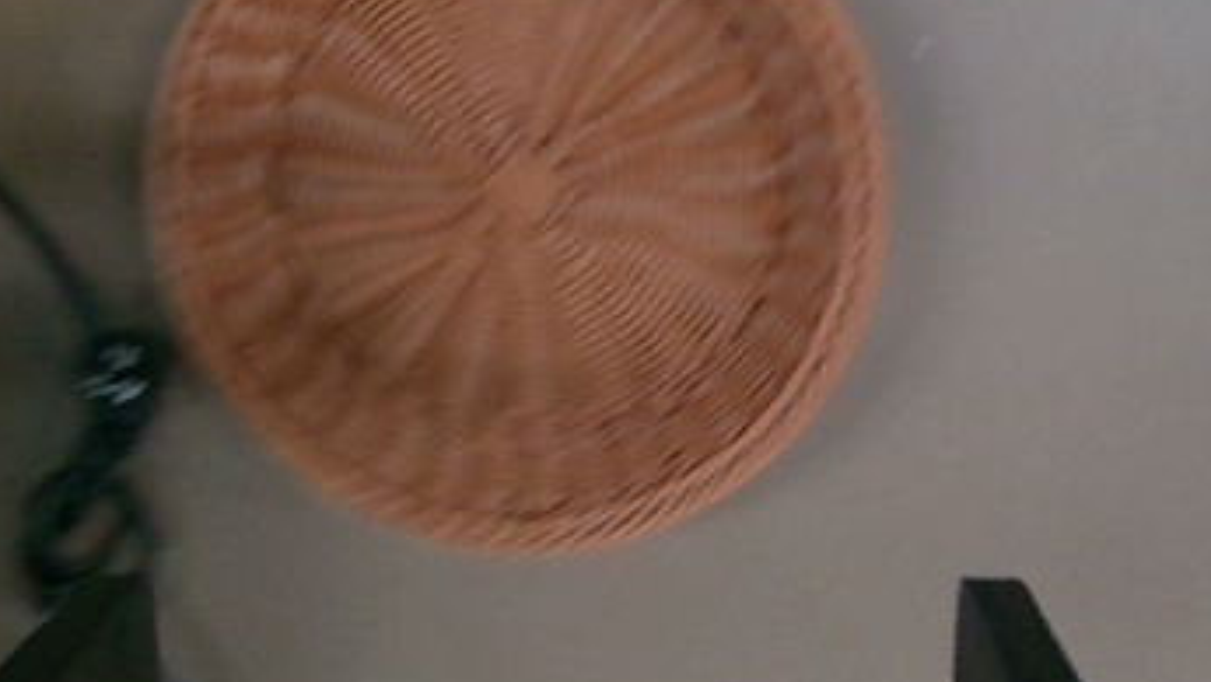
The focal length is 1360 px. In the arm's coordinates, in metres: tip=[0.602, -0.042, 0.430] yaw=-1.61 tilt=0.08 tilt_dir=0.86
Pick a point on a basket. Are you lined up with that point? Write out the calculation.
Basket: at (512, 155)
Spot straight below the gripper: (696, 178)
Offset right in the image ≈ -0.077 m
Offset up in the image ≈ 0.010 m
Image right, in the arm's axes = (cos(yaw), sin(yaw)) = (cos(-1.61), sin(-1.61)) = (-0.039, -0.999)
Image up, in the arm's axes = (-sin(yaw), cos(yaw)) = (0.999, -0.039)
Move = offset right × image right + offset up × image up = -0.077 × (-0.039, -0.999) + 0.010 × (0.999, -0.039) = (0.013, 0.077) m
New position = tip + move = (0.602, -0.042) + (0.013, 0.077) = (0.615, 0.035) m
Length of the move = √(0.013² + 0.077²) = 0.078 m
Lined up (within 0.02 m)? 0.078 ≥ 0.02, so no
